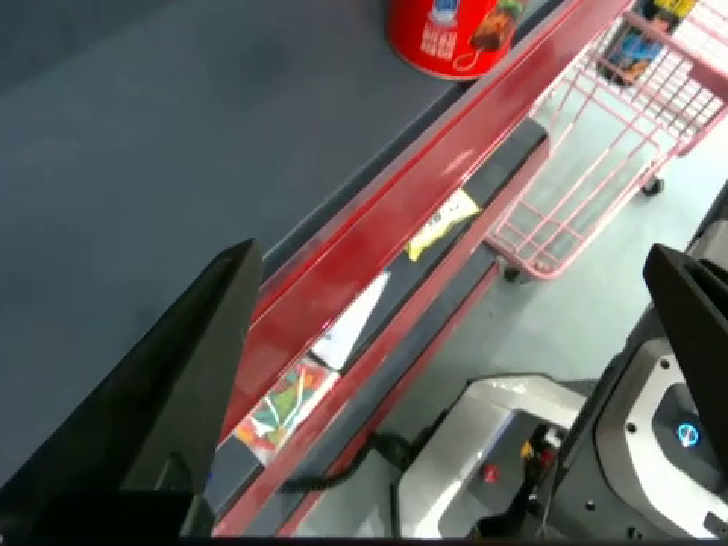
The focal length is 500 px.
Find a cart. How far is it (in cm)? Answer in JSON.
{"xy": [577, 202], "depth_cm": 134.1}
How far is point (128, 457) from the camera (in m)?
0.069
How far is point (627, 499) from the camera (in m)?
0.335
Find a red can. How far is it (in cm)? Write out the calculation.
Location: (448, 35)
Edges: (389, 40), (510, 40)
Apparent span = 510 - 389 = 121 px
Real span ~ 6.0 cm
Depth = focal length * real span / apparent span = 500 * 6.0 / 121 = 24.8 cm
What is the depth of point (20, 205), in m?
0.191
